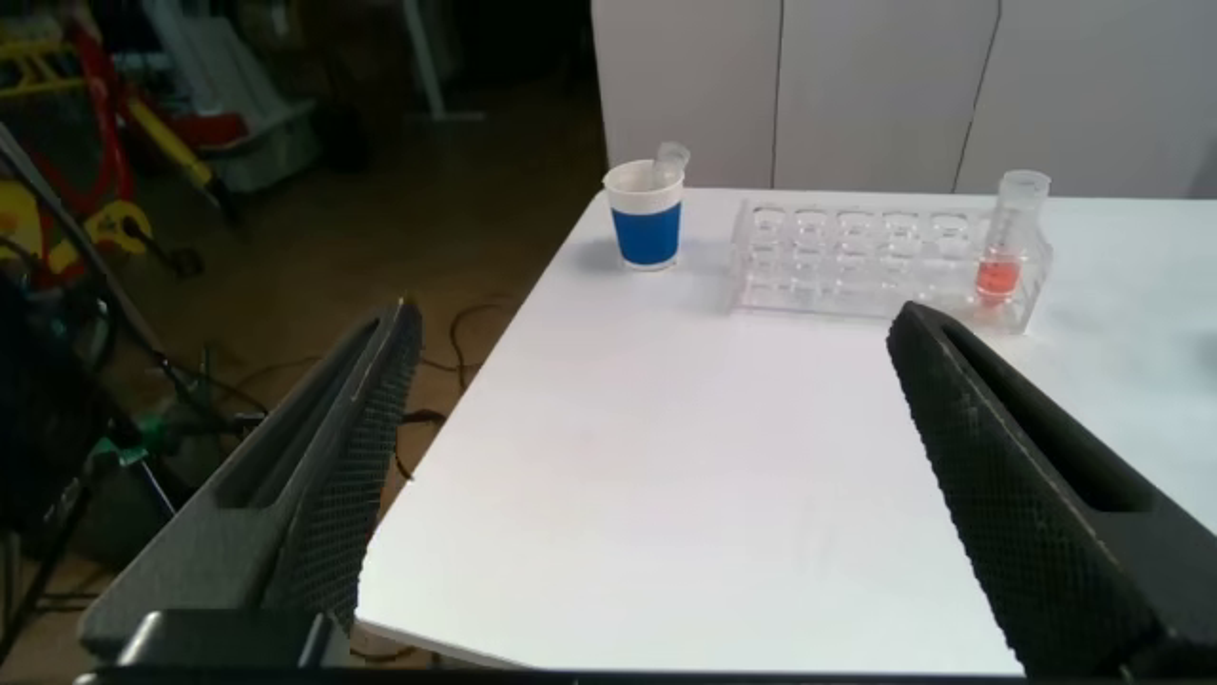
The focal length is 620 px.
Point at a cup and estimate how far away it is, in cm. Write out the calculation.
Location: (643, 206)
Opposite edges: (643, 160), (643, 269)
Apparent span = 269 - 160 = 109 px
Real span ≈ 10.9 cm
Distance = focal length · real span / apparent span = 620 · 10.9 / 109 = 62.0 cm
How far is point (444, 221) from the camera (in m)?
2.526
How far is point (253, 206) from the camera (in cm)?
291.3
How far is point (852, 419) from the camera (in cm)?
44.4
